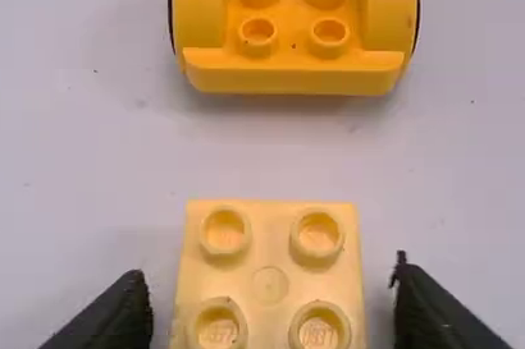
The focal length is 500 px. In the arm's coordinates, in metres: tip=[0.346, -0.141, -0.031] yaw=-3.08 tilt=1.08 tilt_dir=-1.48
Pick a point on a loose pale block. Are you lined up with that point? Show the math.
Loose pale block: at (269, 313)
Where the gripper would land if lowered straight down: (273, 295)
Error right in the image ≈ 0.000 m
Error up in the image ≈ -0.006 m
Image right, in the arm's axes = (cos(yaw), sin(yaw)) = (cos(-3.08), sin(-3.08)) = (-0.998, -0.062)
Image up, in the arm's axes = (-sin(yaw), cos(yaw)) = (0.062, -0.998)
Move = error right × image right + error up × image up = 0.000 × (-0.998, -0.062) + (-0.006) × (0.062, -0.998) = (0.000, 0.006) m
Goal = tip + move = (0.346, -0.141) + (0.000, 0.006) = (0.346, -0.135) m
Length of the move = √(0.000² + 0.006²) = 0.006 m
Lined up (within 0.02 m)? 0.006 < 0.02, so yes
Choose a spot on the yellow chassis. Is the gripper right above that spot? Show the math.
Yellow chassis: at (293, 7)
Where the gripper would land if lowered straight down: (273, 295)
Error right in the image ≈ 0.006 m
Error up in the image ≈ 0.064 m
Image right, in the arm's axes = (cos(yaw), sin(yaw)) = (cos(-3.08), sin(-3.08)) = (-0.998, -0.062)
Image up, in the arm's axes = (-sin(yaw), cos(yaw)) = (0.062, -0.998)
Move = error right × image right + error up × image up = 0.006 × (-0.998, -0.062) + 0.064 × (0.062, -0.998) = (-0.002, -0.064) m
Goal = tip + move = (0.346, -0.141) + (-0.002, -0.064) = (0.344, -0.205) m
Length of the move = √((-0.002)² + (-0.064)²) = 0.064 m
Lined up (within 0.02 m)? 0.064 ≥ 0.02, so no
